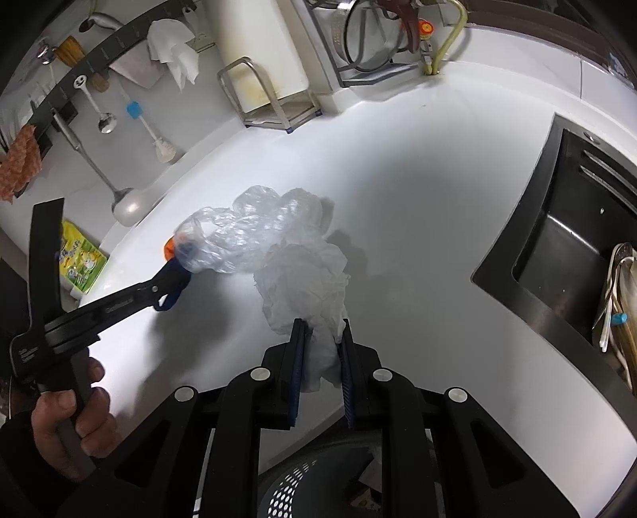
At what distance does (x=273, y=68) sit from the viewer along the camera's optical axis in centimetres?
27.0

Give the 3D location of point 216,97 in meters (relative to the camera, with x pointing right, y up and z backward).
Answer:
(-0.243, 0.410, -0.431)

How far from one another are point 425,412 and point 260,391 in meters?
0.054

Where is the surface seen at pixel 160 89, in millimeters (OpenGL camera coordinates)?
(-347, 397, -334)

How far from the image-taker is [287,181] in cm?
28.5

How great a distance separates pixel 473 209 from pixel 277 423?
20.5 cm

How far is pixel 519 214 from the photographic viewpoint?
0.153 meters

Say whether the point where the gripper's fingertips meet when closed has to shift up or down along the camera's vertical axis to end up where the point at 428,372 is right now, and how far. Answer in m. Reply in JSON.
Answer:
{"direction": "down", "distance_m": 0.023}

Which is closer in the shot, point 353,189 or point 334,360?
point 334,360

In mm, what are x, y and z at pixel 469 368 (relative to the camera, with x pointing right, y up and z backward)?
(89, -57, -117)

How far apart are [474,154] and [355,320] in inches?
8.71

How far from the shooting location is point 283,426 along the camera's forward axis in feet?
0.211

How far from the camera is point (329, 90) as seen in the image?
1.123ft

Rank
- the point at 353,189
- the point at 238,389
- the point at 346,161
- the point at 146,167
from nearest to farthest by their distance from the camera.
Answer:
the point at 238,389 < the point at 353,189 < the point at 346,161 < the point at 146,167

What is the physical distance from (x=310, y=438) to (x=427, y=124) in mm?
367

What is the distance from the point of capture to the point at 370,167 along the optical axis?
0.246 m

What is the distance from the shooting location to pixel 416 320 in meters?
0.146

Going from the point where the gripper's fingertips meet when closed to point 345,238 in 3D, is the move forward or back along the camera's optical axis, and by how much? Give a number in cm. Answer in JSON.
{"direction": "forward", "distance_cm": 7.4}

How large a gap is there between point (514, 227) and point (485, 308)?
80 millimetres

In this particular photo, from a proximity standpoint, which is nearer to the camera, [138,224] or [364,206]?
[364,206]

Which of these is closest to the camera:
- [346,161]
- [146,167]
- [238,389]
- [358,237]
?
[238,389]

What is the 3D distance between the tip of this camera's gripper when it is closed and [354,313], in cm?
4.2

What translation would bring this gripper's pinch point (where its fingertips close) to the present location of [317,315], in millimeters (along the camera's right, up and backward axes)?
(-2, 14, 4)

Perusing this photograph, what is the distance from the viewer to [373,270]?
0.177 m

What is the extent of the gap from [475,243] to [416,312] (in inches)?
2.89

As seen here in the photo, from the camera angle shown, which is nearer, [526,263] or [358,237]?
[526,263]

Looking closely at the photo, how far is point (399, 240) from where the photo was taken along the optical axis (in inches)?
7.22
